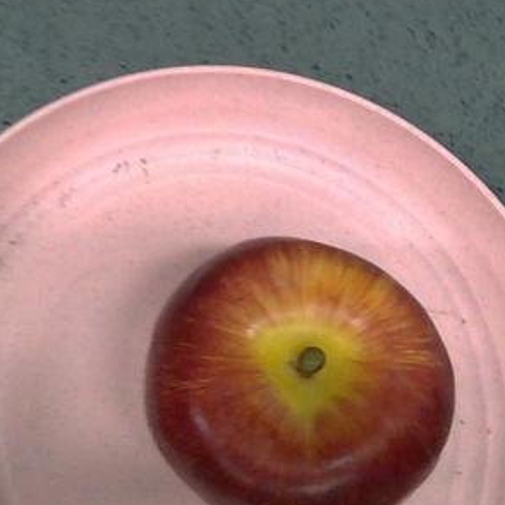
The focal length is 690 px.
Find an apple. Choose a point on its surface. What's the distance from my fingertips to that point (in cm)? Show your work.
Where the fingertips would meet: at (255, 360), depth ≈ 10.2 cm
Apple: at (299, 375), depth ≈ 16.4 cm
Forward = object depth - fingertip depth = 16.4 - 10.2 = 6.2 cm
Right of the fingertips ≈ 1.7 cm
Down from the fingertips ≈ 1.5 cm
Straight-line distance = √(forward² + right² + down²) = √(6.2² + 1.7² + 1.5²) = 6.6 cm
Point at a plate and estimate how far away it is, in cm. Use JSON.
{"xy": [52, 249], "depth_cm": 24.0}
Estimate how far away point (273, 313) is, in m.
0.168
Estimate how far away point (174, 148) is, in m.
0.253
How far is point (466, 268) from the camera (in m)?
0.242
